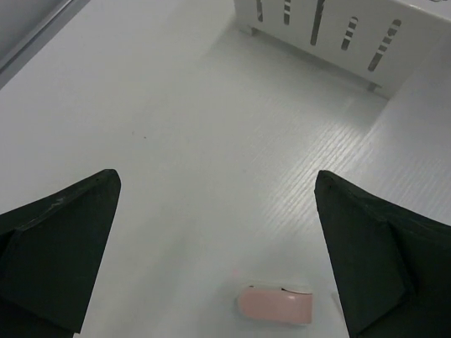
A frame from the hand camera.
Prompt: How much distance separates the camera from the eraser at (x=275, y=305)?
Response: 269 mm.

